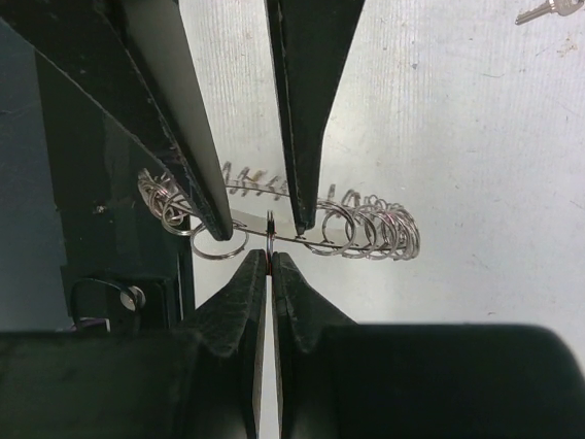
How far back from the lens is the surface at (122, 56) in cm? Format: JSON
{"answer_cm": 7.3}
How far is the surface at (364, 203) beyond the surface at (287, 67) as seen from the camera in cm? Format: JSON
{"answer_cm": 32.6}
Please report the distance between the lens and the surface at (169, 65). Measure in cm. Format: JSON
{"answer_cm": 8.8}
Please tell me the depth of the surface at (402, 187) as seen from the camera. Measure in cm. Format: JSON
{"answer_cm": 39.9}
